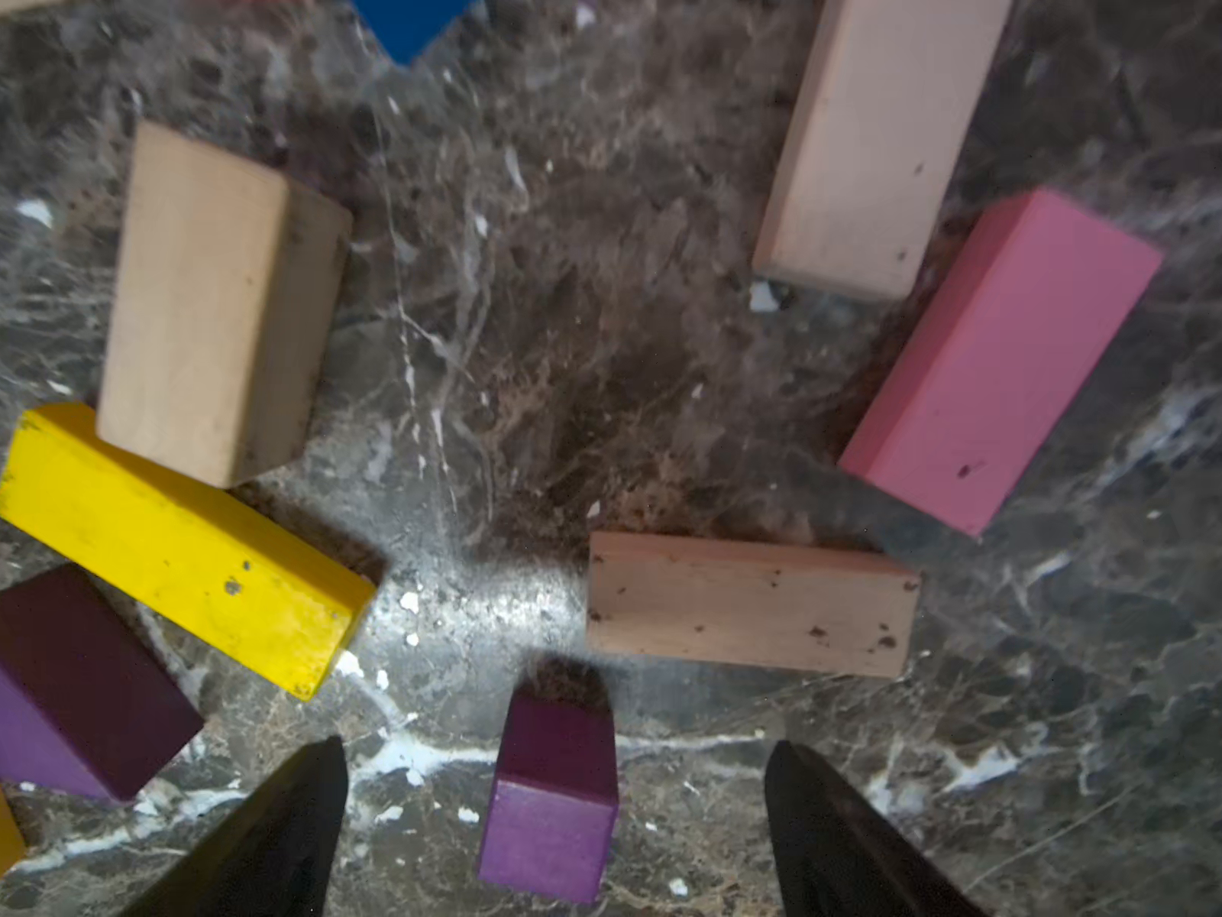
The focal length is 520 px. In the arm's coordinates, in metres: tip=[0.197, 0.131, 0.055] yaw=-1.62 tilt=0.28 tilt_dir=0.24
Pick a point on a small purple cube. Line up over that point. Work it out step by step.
Small purple cube: at (550, 792)
Going straight down, the gripper lands at: (570, 635)
Error right in the image ~ -0.003 m
Error up in the image ~ -0.022 m
Image right, in the arm's axes = (cos(yaw), sin(yaw)) = (cos(-1.62), sin(-1.62)) = (-0.049, -0.999)
Image up, in the arm's axes = (-sin(yaw), cos(yaw)) = (0.999, -0.049)
Move = error right * image right + error up * image up = -0.003 * (-0.049, -0.999) + (-0.022) * (0.999, -0.049) = (-0.022, 0.004) m
Target = tip + move = (0.197, 0.131) + (-0.022, 0.004) = (0.175, 0.135) m
Length of the move = sqrt((-0.022)**2 + 0.004**2) = 0.022 m
Lined up already (within 0.02 m)? 0.022 >= 0.02, so no
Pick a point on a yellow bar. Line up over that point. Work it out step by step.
Yellow bar: at (182, 548)
Going straight down, the gripper lands at: (570, 635)
Error right in the image ~ -0.096 m
Error up in the image ~ 0.024 m
Image right, in the arm's axes = (cos(yaw), sin(yaw)) = (cos(-1.62), sin(-1.62)) = (-0.049, -0.999)
Image up, in the arm's axes = (-sin(yaw), cos(yaw)) = (0.999, -0.049)
Move = error right * image right + error up * image up = -0.096 * (-0.049, -0.999) + 0.024 * (0.999, -0.049) = (0.029, 0.095) m
Target = tip + move = (0.197, 0.131) + (0.029, 0.095) = (0.226, 0.226) m
Length of the move = sqrt(0.029**2 + 0.095**2) = 0.099 m
Lined up already (within 0.02 m)? 0.099 >= 0.02, so no
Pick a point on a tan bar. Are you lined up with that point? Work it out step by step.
Tan bar: at (751, 604)
Going straight down, the gripper lands at: (570, 635)
Error right in the image ~ 0.042 m
Error up in the image ~ 0.016 m
Image right, in the arm's axes = (cos(yaw), sin(yaw)) = (cos(-1.62), sin(-1.62)) = (-0.049, -0.999)
Image up, in the arm's axes = (-sin(yaw), cos(yaw)) = (0.999, -0.049)
Move = error right * image right + error up * image up = 0.042 * (-0.049, -0.999) + 0.016 * (0.999, -0.049) = (0.014, -0.043) m
Target = tip + move = (0.197, 0.131) + (0.014, -0.043) = (0.211, 0.088) m
Length of the move = sqrt(0.014**2 + (-0.043)**2) = 0.045 m
Lined up (within 0.02 m)? 0.045 >= 0.02, so no
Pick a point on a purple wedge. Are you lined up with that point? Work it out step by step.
Purple wedge: at (63, 682)
Going straight down, the gripper lands at: (570, 635)
Error right in the image ~ -0.131 m
Error up in the image ~ -0.009 m
Image right, in the arm's axes = (cos(yaw), sin(yaw)) = (cos(-1.62), sin(-1.62)) = (-0.049, -0.999)
Image up, in the arm's axes = (-sin(yaw), cos(yaw)) = (0.999, -0.049)
Move = error right * image right + error up * image up = -0.131 * (-0.049, -0.999) + (-0.009) * (0.999, -0.049) = (-0.003, 0.131) m
Target = tip + move = (0.197, 0.131) + (-0.003, 0.131) = (0.194, 0.262) m
Length of the move = sqrt((-0.003)**2 + 0.131**2) = 0.131 m
Lined up (within 0.02 m)? 0.131 >= 0.02, so no
